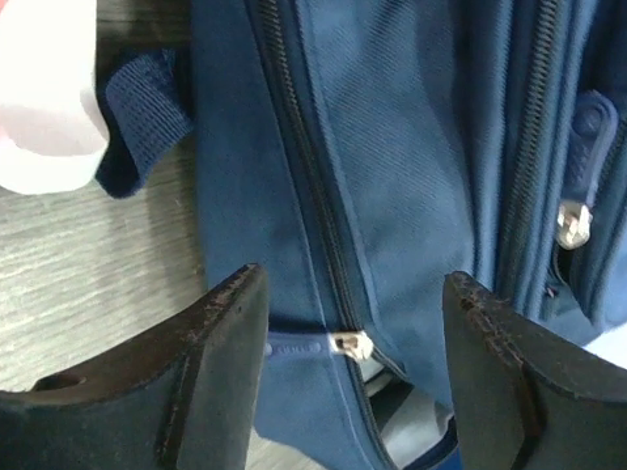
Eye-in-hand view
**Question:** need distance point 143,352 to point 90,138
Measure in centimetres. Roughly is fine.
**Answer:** 8

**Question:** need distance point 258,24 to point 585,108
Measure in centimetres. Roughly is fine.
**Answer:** 9

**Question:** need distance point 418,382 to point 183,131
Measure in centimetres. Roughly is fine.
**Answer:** 12

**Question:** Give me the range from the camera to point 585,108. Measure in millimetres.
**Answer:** 143

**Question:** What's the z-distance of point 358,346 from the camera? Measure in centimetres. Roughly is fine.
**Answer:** 18

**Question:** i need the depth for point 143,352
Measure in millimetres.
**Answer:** 91

